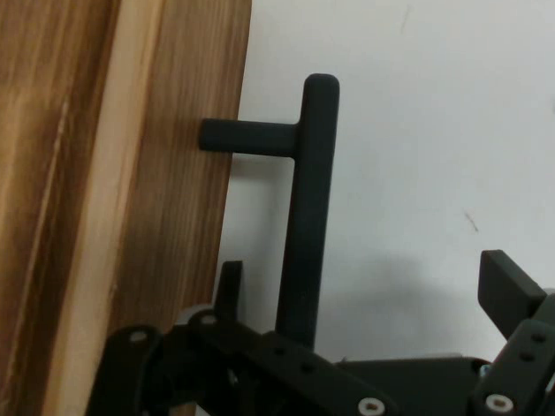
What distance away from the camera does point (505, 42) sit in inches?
10.48

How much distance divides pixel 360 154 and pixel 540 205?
0.09 meters

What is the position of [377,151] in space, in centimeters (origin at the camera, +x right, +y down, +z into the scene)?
(5.0, -2.8, 26.4)

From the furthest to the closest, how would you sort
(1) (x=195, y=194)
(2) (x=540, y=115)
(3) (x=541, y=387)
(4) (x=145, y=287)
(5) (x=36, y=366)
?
(2) (x=540, y=115)
(1) (x=195, y=194)
(4) (x=145, y=287)
(5) (x=36, y=366)
(3) (x=541, y=387)

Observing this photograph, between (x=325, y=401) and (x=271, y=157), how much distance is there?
18.7 cm

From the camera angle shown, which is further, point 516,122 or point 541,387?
point 516,122

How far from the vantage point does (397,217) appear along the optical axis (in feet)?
0.84

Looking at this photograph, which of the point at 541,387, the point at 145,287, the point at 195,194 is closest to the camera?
the point at 541,387

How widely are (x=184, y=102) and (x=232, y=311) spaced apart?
8.1 centimetres

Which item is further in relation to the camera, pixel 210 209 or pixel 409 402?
pixel 210 209

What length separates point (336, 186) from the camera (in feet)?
0.87

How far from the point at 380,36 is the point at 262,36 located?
0.206 ft

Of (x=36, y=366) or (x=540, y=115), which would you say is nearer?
(x=36, y=366)

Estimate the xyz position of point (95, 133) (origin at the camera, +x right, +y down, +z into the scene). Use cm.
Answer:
(-5.1, -2.1, 15.0)

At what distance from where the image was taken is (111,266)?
14.8 centimetres

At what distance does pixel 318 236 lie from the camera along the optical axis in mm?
198

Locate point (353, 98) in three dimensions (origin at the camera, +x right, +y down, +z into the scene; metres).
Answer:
(0.039, -0.056, 0.273)

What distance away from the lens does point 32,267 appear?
5.50 inches

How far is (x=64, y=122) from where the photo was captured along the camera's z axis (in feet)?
0.48

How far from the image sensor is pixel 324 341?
0.25 metres

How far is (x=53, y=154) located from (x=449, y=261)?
17.7cm

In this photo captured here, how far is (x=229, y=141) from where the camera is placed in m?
0.21

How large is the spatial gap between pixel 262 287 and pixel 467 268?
0.313 feet
